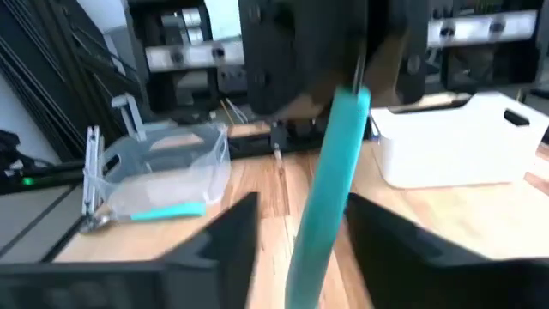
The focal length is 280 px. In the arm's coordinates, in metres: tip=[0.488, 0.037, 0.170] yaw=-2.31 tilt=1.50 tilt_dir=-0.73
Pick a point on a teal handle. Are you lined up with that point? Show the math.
Teal handle: at (330, 179)
Where the gripper would land if lowered straight down: (306, 201)
Error right in the image ≈ 0.007 m
Error up in the image ≈ -0.026 m (as if seen from straight overhead; perspective puts the point's pixel above the landing spot)
Image right, in the arm's axes = (cos(yaw), sin(yaw)) = (cos(-2.31), sin(-2.31)) = (-0.674, -0.739)
Image up, in the arm's axes = (-sin(yaw), cos(yaw)) = (0.739, -0.674)
Move = error right × image right + error up × image up = 0.007 × (-0.674, -0.739) + (-0.026) × (0.739, -0.674) = (-0.024, 0.012) m
Target = tip + move = (0.488, 0.037) + (-0.024, 0.012) = (0.464, 0.049) m
Distance to move = √((-0.024)² + 0.012²) = 0.027 m
Lined up (within 0.02 m)? 0.027 ≥ 0.02, so no
